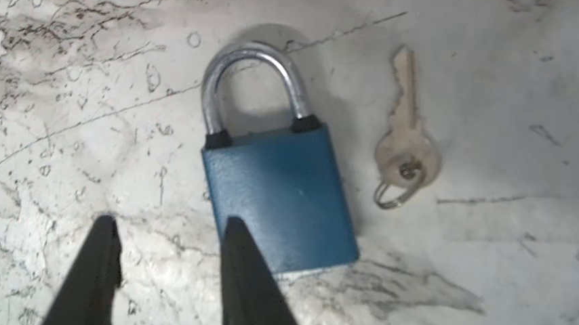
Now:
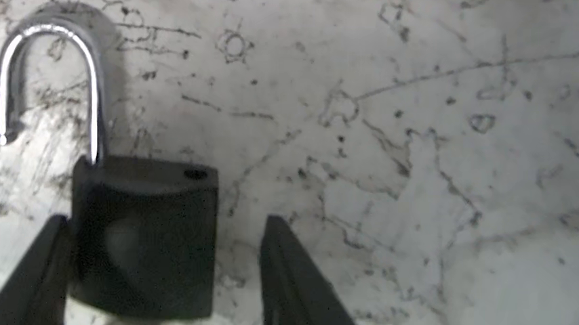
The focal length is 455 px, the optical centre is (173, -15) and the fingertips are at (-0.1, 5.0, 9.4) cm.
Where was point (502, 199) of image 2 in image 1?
[63, 211]
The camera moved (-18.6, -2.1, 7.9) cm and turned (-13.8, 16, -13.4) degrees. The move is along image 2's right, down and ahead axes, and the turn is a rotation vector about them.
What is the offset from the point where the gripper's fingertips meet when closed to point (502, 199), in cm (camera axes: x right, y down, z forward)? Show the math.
Same point in image 1: (63, 211)
Lens distortion: small
With the camera's turn undone = (63, 211) rotated by (13.8, -16, 13.4) degrees = (-110, 59)
Parallax in x = -110 - 502 = -612 px
Pixels from centre = -110 - 173 = -283 px
Depth = (focal length * move right - pixels from centre * move ahead) / parallax = (455 * (-18.6) - (-283) * 7.9) / (-612) = (-8463 - (-2235.7)) / (-612) = -6227.3 / (-612) = 10.2 cm
Right of the camera: about 7.4 cm
Down from the camera: about 4.5 cm
Offset = (right, down, depth) - fingertips = (7.4, 4.5, 10.2) - (-0.1, 5.0, 9.4) = (7.5, -0.5, 0.8) cm
Would the fingertips close on that exact spot? no
